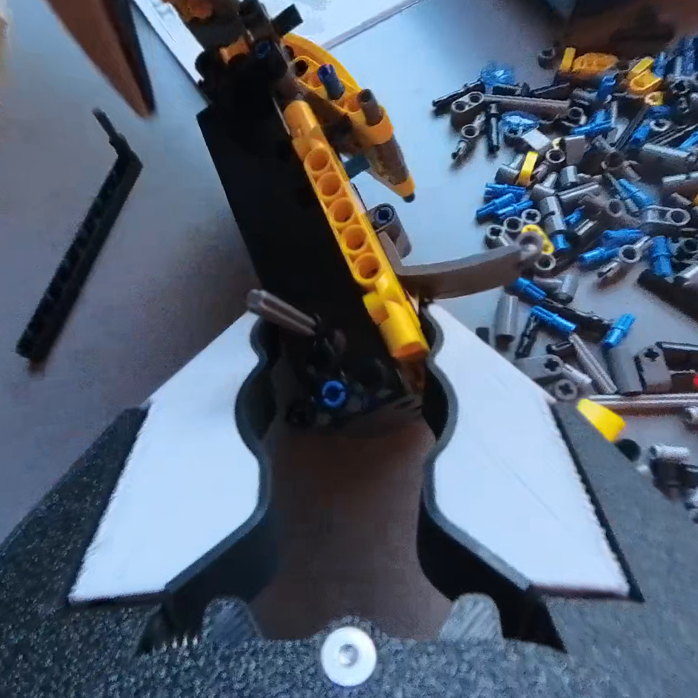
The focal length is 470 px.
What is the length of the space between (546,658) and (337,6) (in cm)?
29.4

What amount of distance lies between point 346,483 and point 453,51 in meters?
0.210

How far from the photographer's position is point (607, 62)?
211 mm

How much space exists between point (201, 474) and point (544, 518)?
55 millimetres

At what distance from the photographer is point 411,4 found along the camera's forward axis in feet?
0.810

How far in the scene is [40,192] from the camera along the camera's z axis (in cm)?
22.4

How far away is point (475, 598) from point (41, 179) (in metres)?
0.259

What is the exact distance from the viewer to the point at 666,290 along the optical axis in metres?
0.172

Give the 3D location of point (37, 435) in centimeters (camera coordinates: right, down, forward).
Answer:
(-11.6, 3.2, 17.7)

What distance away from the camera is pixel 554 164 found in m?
0.193

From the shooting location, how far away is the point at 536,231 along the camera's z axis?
0.185 meters

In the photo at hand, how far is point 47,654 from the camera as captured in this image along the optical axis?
0.055 metres

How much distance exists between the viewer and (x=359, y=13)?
248 millimetres

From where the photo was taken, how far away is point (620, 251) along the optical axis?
17.3 cm

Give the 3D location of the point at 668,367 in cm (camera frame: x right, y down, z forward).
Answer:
(10.9, 0.6, 16.1)

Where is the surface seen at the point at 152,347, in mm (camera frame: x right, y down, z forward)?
(-77, -1, 187)

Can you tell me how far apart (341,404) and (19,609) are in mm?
69
